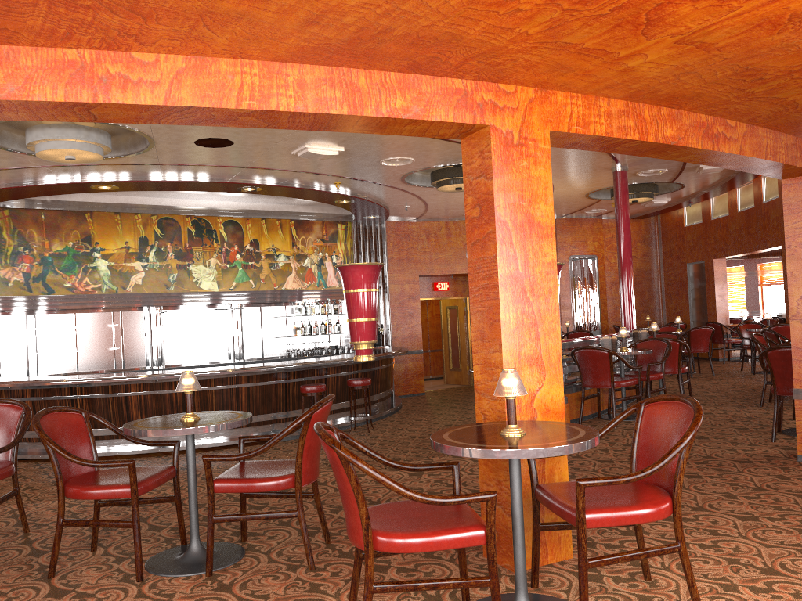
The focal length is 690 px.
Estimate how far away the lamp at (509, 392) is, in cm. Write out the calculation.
Opposite edges: (511, 368), (507, 437)
Actual size: about 26.9 cm
Apparent size = sqrt((511 - 507)^2 + (437 - 368)^2) = 69 px
Depth = focal length * actual size / apparent size = 690 * 26.9 / 69 = 269.0 cm
